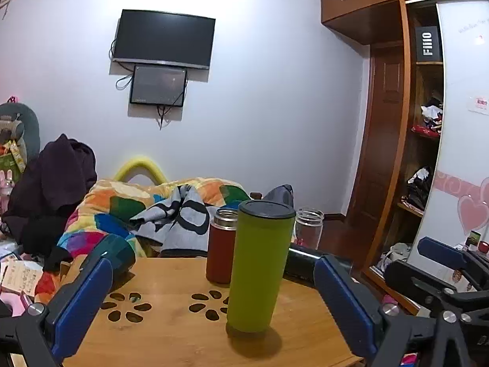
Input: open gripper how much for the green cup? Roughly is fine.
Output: around 6 centimetres
